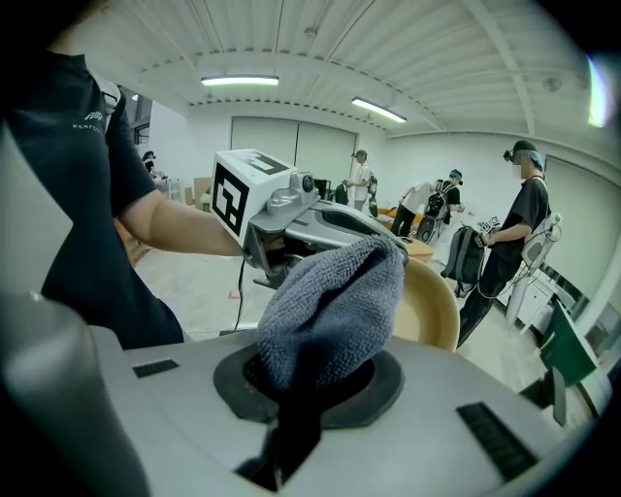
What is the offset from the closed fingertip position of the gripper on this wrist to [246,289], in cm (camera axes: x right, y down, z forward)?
(-68.8, 40.0, 136.2)

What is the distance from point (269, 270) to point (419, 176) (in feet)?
14.016

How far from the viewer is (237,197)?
0.377 feet

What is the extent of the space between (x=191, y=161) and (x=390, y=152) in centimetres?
568.1

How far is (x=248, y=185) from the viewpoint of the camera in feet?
0.344

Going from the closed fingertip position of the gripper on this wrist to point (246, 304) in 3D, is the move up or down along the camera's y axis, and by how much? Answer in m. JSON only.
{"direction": "down", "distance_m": 0.499}

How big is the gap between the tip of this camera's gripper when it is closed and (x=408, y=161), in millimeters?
4626

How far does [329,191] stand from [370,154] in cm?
177.2

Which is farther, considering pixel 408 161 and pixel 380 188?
pixel 380 188

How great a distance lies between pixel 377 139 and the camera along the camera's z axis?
362.2cm

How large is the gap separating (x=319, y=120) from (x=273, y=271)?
14.868ft

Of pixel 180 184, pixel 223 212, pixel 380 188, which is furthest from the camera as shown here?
pixel 380 188

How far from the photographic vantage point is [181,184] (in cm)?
313.8

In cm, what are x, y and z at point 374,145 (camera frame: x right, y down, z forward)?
(187.9, -309.2, 369.8)

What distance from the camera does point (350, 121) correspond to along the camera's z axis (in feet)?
10.769

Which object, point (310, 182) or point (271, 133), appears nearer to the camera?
point (310, 182)

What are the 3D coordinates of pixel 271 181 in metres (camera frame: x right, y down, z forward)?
(-0.034, -0.056, 0.115)

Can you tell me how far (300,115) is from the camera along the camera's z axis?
299.9 cm

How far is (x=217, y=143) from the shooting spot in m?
2.952

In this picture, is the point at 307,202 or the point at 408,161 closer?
the point at 307,202

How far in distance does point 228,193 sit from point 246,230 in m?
0.040

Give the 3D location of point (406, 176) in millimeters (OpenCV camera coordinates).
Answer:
(2529, -1916, 3306)

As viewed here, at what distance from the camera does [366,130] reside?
346.3cm

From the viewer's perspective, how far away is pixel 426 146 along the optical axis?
8.370ft

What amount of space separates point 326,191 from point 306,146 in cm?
142.7

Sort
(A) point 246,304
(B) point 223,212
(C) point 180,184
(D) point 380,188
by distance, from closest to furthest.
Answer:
(B) point 223,212 < (A) point 246,304 < (C) point 180,184 < (D) point 380,188

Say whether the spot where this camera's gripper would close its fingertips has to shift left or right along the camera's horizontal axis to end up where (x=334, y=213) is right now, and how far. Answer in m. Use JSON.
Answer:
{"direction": "right", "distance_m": 0.032}
